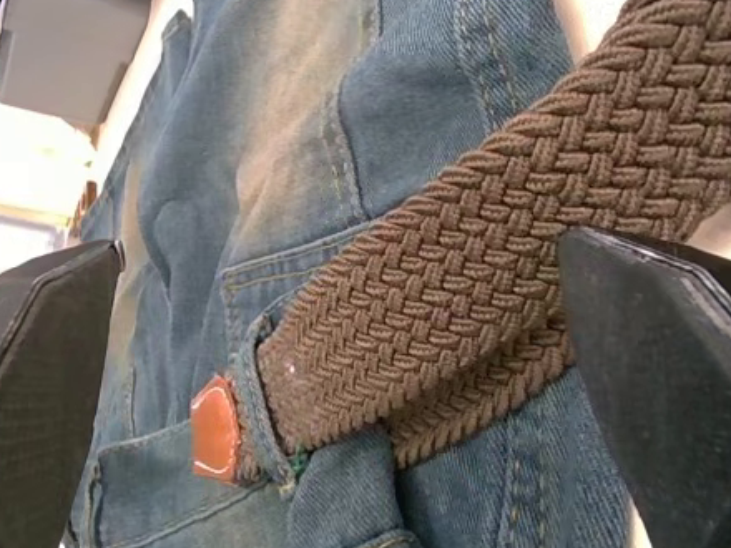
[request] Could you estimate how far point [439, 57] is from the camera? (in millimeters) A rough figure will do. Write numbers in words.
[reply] One hundred forty-two millimetres
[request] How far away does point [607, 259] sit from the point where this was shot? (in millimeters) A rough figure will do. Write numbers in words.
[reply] Eighty-five millimetres
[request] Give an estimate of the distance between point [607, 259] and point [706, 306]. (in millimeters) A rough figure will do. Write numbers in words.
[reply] Eighteen millimetres
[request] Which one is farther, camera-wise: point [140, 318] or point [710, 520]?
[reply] Point [140, 318]
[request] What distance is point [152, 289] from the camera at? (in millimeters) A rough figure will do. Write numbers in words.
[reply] Three hundred fifty millimetres
